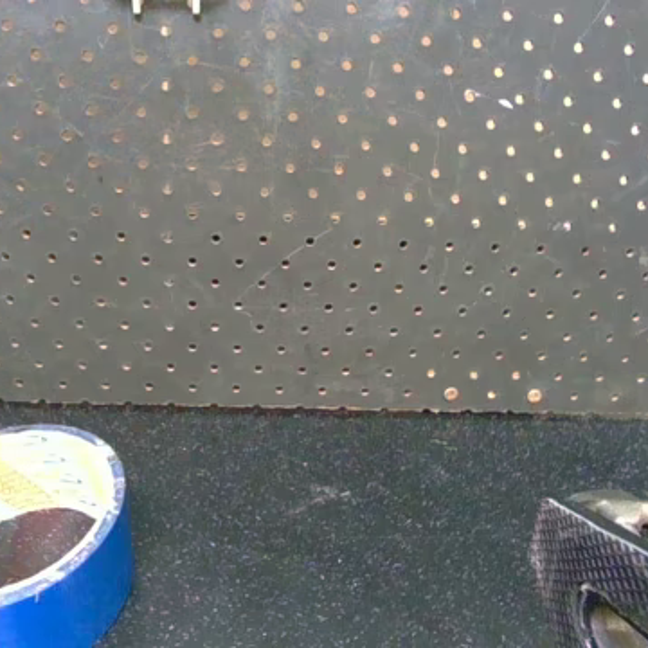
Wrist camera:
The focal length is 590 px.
Question: What's the depth of the tape roll located at (18, 530) in this frame?
Answer: Approx. 27.7 cm.

Question: Which way, up or down in its own camera frame, should the end effector shift to point directly at the tape roll located at (18, 530)?
Answer: Down.

Question: In this wrist-cam shot, is the tape roll located at (18, 530) right of the fingers? True or false?
Answer: False.

